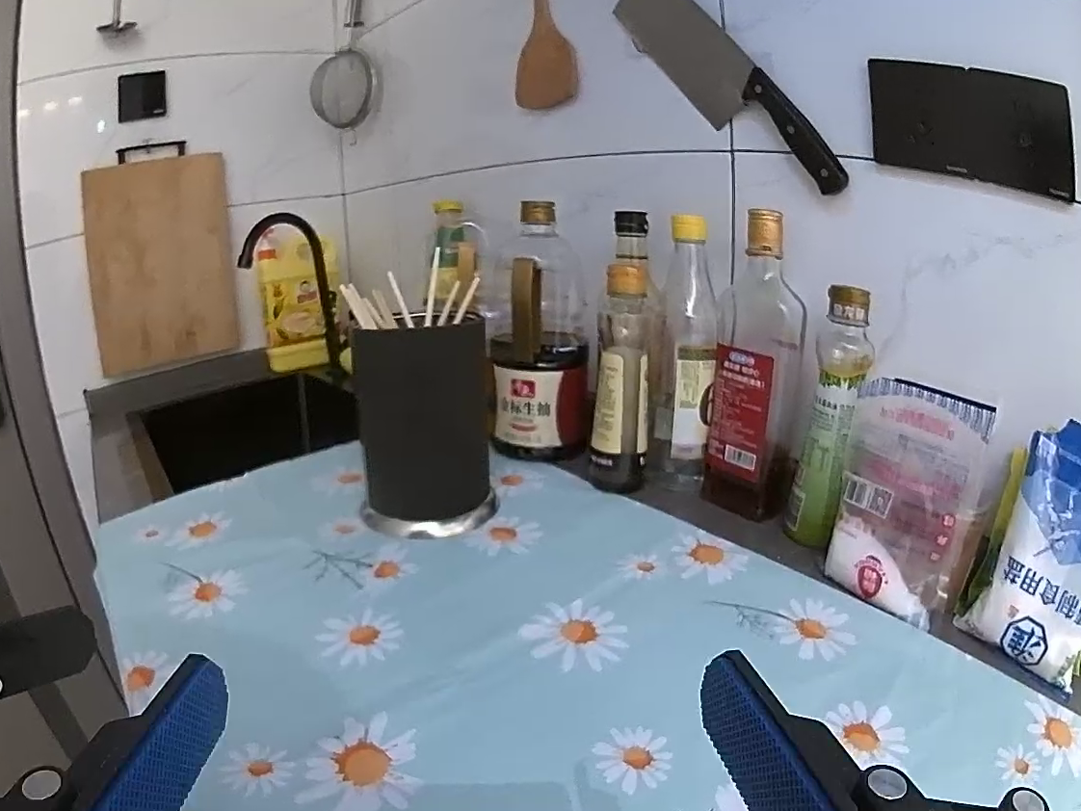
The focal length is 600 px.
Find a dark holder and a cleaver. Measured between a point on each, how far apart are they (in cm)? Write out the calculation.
Dark holder: pixel (417, 376), depth: about 42.3 cm
Cleaver: pixel (663, 19), depth: about 39.6 cm
Gap across the image: about 41.9 cm
Depth gap = 42.3 - 39.6 = 2.7 cm
Total distance = sqrt(gap across the image^2 + depth gap^2) = sqrt(41.9^2 + 2.7^2) = 42.0 cm
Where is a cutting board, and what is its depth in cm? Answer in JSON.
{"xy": [155, 220], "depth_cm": 81.8}
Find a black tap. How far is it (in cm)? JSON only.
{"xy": [273, 220], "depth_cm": 78.3}
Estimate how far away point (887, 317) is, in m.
0.358
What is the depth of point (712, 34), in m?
0.364
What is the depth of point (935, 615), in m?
0.298
